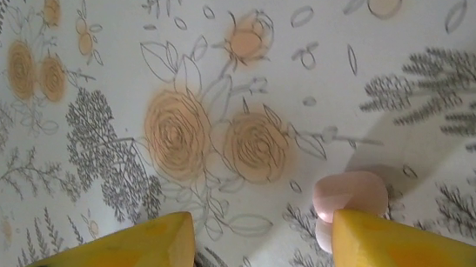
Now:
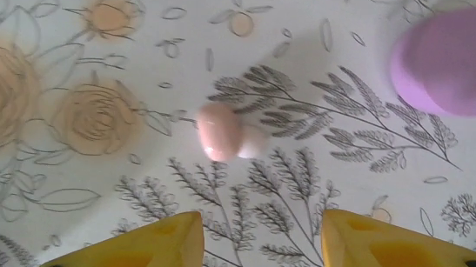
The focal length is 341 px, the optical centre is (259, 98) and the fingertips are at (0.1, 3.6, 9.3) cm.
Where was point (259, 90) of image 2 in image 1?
[430, 86]
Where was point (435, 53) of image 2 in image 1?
out of view
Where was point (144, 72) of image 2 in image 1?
[286, 91]
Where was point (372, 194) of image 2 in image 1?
out of view
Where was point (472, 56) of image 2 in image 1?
out of view
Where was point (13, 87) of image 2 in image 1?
[193, 125]
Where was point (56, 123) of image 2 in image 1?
[226, 154]
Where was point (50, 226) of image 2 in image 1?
[240, 248]
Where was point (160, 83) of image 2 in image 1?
[304, 101]
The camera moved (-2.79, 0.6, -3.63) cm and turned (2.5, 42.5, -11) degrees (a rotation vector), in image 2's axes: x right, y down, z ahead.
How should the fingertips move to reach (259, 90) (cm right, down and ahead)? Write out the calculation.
Same point in image 1: (430, 86)
Lens distortion: small
Without the rotation = (430, 86) rotated by (-2.5, -42.5, 11) degrees = (161, 108)
Shift in x = 161 - 259 = -98 px
Pixels from centre = 161 - 259 = -98 px
Depth = (focal length * move right - pixels from centre * move ahead) / shift = (341 * (-2.79) - (-98) * (-3.63)) / (-98) = (-951.39 - 355.74) / (-98) = -1307.13 / (-98) = 13.3 cm
Right of the camera = (x - centre x) * depth / focal length = (259 - 259) * 13.3 / 341 = 0.0 cm
Down from the camera = (y - centre y) * depth / focal length = (90 - 98) * 13.3 / 341 = -0.3 cm
From the fingertips = (right, down, depth) - fingertips = (0.0, -0.3, 13.3) - (0.1, 3.6, 9.3) = (-0.1, -3.9, 4.0) cm
Is that point where the fingertips would close? no
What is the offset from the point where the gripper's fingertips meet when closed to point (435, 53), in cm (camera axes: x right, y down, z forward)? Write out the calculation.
Same point in image 1: out of view, so can't triangulate
Estimated depth: about 11.8 cm
Right of the camera = (x - centre x) * depth / focal length = (435 - 259) * 11.8 / 341 = 6.1 cm
Down from the camera = (y - centre y) * depth / focal length = (53 - 98) * 11.8 / 341 = -1.6 cm
From the fingertips = (right, down, depth) - fingertips = (6.1, -1.6, 11.8) - (0.1, 3.6, 9.3) = (6.0, -5.2, 2.5) cm
Is that point where the fingertips would close? no
